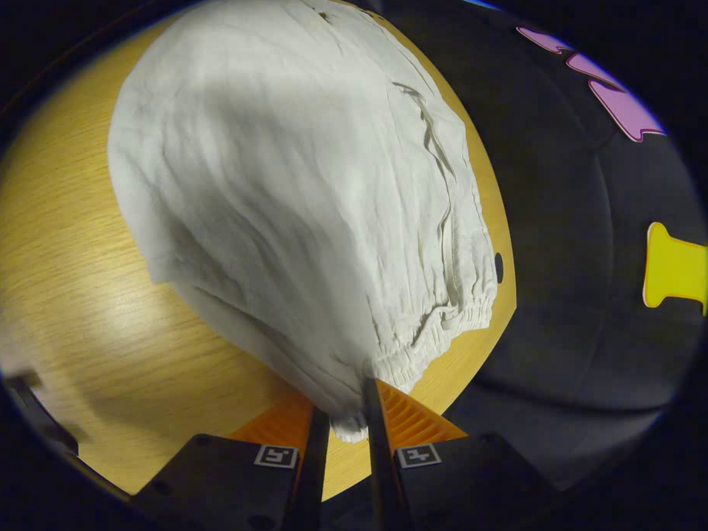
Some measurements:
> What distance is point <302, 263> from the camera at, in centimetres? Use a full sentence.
The depth of point <302, 263> is 12 cm.
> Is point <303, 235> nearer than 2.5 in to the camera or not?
no
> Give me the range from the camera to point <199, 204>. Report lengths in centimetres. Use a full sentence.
The distance between the lens and point <199, 204> is 9 cm.
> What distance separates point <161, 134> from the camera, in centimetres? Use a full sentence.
Relative to the camera, point <161, 134> sits at a depth of 7 cm.
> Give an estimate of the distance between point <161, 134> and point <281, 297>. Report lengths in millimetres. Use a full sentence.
Point <161, 134> and point <281, 297> sit about 113 mm from each other.
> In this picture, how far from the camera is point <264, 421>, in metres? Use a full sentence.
The distance from the camera to point <264, 421> is 0.08 m.
